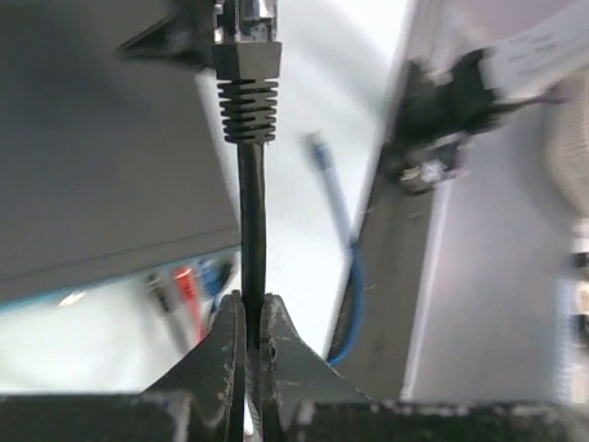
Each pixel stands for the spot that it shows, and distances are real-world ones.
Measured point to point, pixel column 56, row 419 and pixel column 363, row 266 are 0.552 m apart.
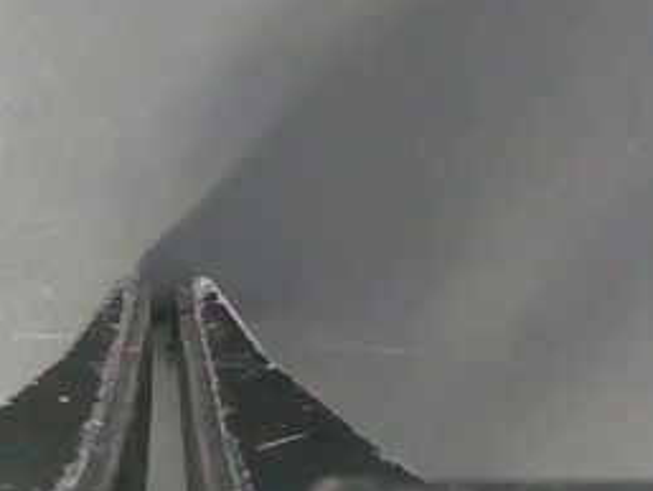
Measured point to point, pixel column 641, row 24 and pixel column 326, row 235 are 0.054 m apart.
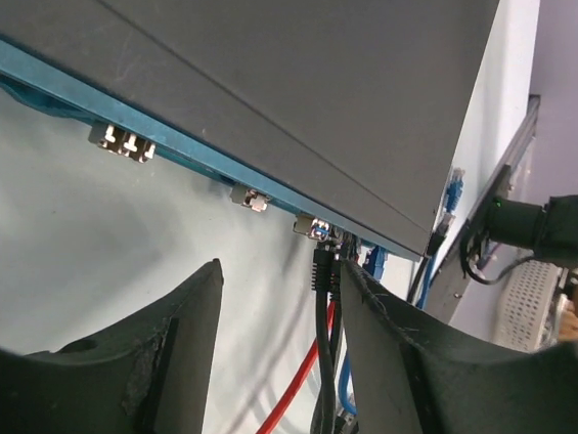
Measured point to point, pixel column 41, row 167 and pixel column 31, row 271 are 0.032 m apart.
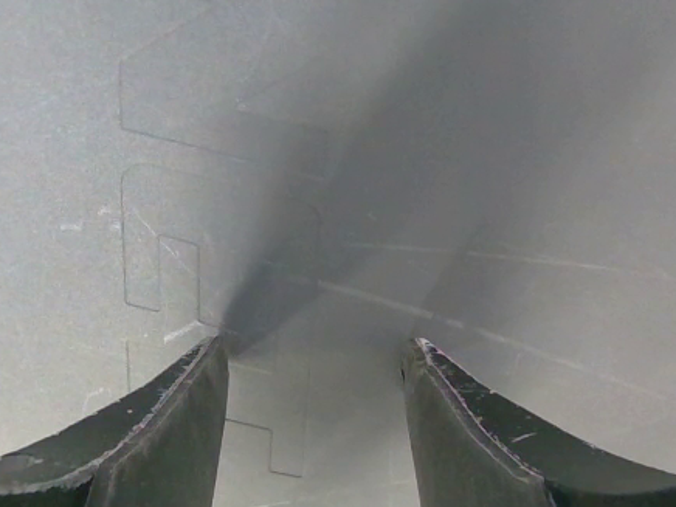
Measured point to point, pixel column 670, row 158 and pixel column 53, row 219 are 0.144 m apart.
